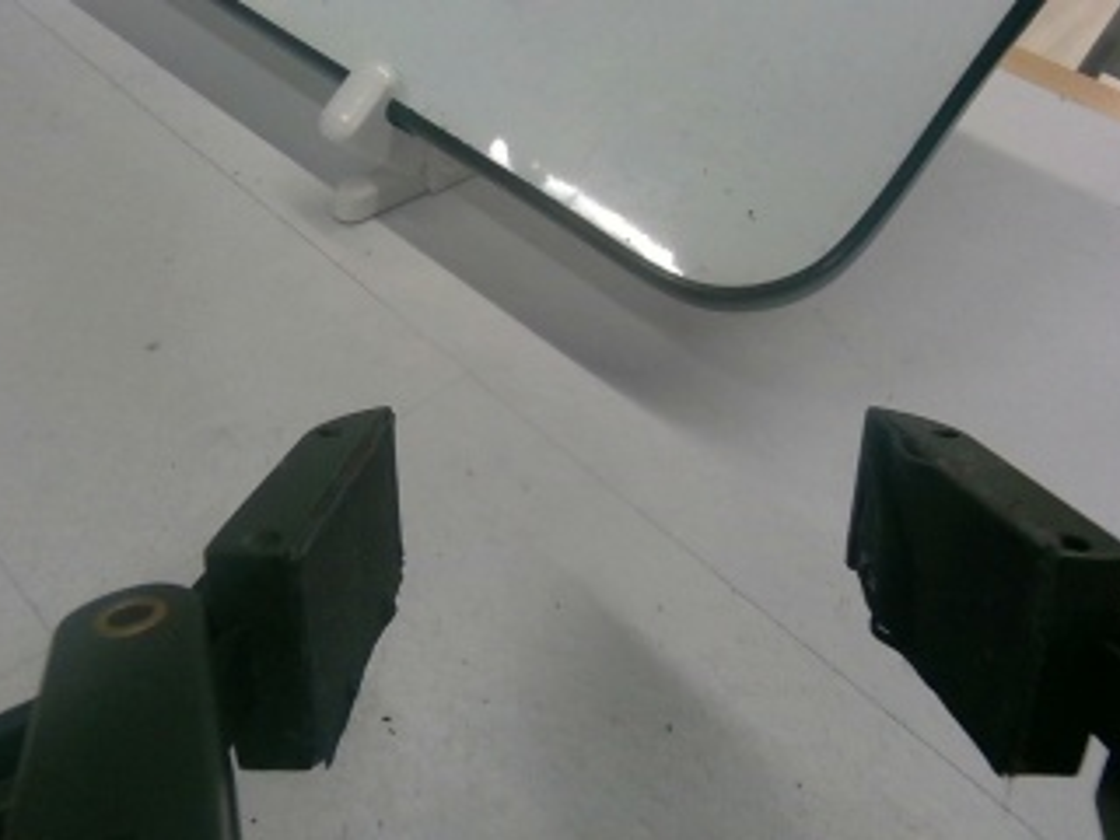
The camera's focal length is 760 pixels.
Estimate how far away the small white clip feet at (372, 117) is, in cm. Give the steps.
Physical size ≈ 3.5 cm
Edge pixels: (354, 71), (405, 201)
Size in pixels = √((405 - 354)² + (201 - 71)²) = 140 px
Depth = focal length · physical size / size in pixels = 760 · 3.5 / 140 = 19.0 cm
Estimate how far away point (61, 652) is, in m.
0.060
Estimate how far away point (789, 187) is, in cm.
15.3
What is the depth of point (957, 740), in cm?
13.6
